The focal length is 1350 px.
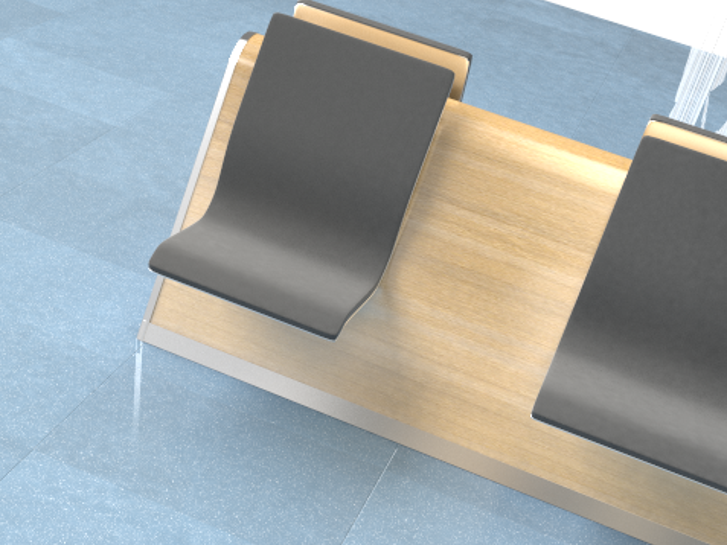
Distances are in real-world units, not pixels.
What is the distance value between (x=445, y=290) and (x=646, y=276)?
494 millimetres

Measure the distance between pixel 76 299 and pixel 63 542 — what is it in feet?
3.54

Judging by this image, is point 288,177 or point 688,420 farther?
point 288,177

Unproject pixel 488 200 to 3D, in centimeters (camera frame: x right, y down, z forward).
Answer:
(31, -18, 347)

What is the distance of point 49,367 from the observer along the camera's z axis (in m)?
3.40

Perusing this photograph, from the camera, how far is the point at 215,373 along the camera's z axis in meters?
3.59

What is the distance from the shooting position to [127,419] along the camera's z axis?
3.28 meters

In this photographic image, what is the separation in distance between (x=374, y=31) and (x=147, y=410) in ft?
3.81

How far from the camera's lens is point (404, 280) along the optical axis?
138 inches

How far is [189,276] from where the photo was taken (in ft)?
10.5

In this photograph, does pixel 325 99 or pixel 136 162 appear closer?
pixel 325 99

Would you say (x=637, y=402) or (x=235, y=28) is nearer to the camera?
(x=637, y=402)

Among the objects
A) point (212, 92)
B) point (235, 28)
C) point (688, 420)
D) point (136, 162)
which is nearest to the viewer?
point (688, 420)

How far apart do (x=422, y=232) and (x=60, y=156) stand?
5.35 ft

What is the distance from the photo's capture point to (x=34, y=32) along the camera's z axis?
562 cm

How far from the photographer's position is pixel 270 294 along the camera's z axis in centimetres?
319

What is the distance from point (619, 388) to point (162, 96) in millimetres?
2685

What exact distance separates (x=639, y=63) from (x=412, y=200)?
14.6 ft

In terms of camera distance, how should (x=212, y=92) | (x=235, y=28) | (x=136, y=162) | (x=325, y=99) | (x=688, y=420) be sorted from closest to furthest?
1. (x=688, y=420)
2. (x=325, y=99)
3. (x=136, y=162)
4. (x=212, y=92)
5. (x=235, y=28)

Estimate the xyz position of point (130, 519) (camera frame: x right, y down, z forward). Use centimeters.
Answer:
(-52, 55, 294)

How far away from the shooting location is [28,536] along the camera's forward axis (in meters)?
2.79

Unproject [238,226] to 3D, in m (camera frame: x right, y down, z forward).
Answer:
(-0.32, -0.12, 3.52)

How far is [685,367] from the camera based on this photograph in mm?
3363
